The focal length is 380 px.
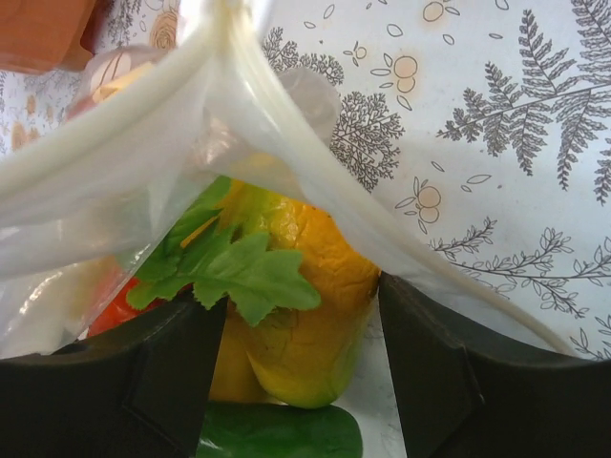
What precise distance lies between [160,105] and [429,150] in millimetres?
113

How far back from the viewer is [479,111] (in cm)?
15.4

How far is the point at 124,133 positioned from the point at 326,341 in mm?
97

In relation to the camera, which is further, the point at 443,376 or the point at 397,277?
the point at 397,277

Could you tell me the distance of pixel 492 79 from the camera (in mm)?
150

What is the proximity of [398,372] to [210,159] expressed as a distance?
9.3 cm

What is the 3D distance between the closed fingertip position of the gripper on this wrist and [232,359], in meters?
0.043

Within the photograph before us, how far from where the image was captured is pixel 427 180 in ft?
0.553

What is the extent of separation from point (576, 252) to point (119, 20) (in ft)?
1.100

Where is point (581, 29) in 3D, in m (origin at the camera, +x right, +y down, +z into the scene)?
(0.099, -0.073, 0.133)

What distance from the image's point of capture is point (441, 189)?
0.543 feet

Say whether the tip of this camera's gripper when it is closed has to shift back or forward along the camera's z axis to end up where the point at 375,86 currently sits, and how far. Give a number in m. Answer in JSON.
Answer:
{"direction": "forward", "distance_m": 0.028}

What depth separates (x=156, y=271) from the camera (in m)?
0.125

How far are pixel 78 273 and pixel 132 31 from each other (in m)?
0.232

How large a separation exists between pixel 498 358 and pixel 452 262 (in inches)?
4.13

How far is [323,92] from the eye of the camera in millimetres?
191

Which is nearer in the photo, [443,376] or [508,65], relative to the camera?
[443,376]

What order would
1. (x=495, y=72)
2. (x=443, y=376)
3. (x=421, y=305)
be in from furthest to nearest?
(x=495, y=72) → (x=421, y=305) → (x=443, y=376)

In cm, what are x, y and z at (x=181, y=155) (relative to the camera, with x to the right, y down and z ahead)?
(-4.0, -2.5, 12.1)

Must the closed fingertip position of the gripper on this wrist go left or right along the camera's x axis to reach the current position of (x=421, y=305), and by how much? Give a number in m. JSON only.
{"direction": "right", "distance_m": 0.034}

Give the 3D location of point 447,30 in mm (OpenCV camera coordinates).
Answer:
(60, -86, 157)

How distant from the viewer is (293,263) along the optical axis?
12.5 centimetres

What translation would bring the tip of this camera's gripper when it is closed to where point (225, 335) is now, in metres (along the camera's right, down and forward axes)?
(-0.031, 0.022, 0.001)

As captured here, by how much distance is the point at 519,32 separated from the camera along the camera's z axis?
14.3 cm

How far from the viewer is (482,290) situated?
0.520 ft

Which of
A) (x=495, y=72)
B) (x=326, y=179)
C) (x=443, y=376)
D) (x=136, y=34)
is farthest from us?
(x=136, y=34)

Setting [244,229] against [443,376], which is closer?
[443,376]
